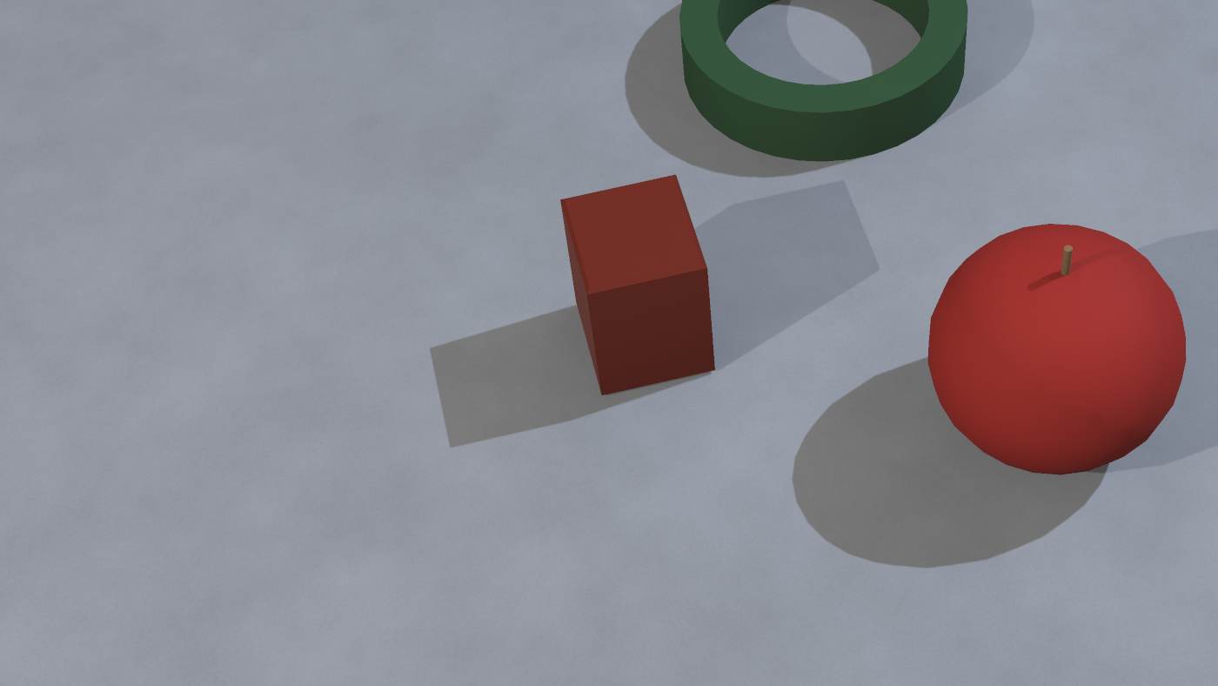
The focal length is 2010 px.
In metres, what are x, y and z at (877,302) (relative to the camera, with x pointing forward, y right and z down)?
(0.668, 0.089, -0.013)

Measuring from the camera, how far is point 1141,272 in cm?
58.3

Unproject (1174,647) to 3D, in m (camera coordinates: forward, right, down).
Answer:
(0.577, 0.162, 0.087)

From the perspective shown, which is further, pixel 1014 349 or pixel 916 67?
pixel 916 67

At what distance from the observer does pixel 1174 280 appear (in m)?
0.663

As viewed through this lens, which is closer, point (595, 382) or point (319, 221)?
point (595, 382)

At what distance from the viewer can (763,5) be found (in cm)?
76.4

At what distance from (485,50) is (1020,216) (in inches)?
8.41

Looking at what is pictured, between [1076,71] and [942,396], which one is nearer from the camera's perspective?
[942,396]

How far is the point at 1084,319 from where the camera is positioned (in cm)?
56.9

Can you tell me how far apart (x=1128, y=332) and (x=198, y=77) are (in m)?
0.376

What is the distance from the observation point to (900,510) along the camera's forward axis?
61.5cm

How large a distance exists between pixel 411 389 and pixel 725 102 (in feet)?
0.504

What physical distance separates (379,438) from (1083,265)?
229mm

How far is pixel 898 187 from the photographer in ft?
2.296

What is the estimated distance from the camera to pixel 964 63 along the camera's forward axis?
0.728m

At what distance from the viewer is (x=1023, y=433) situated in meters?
0.580
